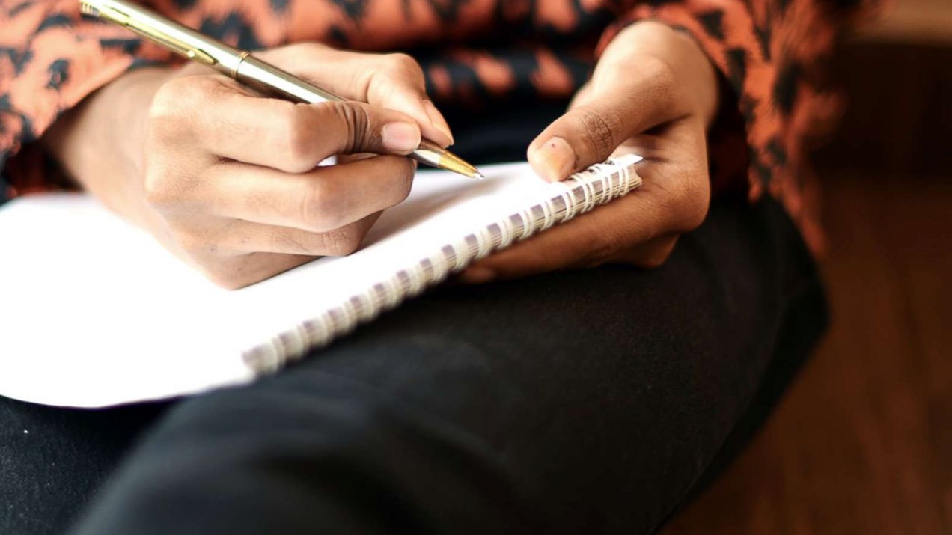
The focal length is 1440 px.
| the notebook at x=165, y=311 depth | 431 millimetres |
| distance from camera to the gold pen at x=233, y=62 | 440 millimetres |
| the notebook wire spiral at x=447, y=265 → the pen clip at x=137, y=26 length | 130 millimetres |
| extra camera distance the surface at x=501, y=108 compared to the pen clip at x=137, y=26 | 87 millimetres |
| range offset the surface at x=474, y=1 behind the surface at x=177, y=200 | 102 millimetres |
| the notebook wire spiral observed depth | 398 millimetres |
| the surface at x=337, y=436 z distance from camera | 354 millimetres |
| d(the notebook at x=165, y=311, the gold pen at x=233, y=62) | 78 millimetres |
